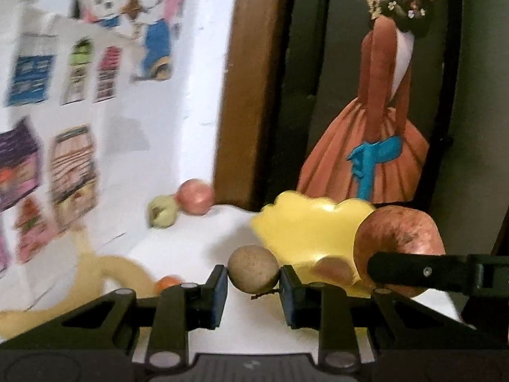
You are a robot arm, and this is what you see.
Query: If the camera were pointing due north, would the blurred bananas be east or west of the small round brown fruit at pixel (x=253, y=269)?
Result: west
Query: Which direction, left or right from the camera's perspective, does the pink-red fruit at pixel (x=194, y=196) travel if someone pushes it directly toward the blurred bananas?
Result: left
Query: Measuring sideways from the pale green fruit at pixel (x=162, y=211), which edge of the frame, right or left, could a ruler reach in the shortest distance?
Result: left
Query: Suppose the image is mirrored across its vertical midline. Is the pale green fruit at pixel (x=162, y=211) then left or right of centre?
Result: right
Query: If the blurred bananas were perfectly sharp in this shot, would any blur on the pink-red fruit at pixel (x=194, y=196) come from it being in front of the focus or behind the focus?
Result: behind the focus
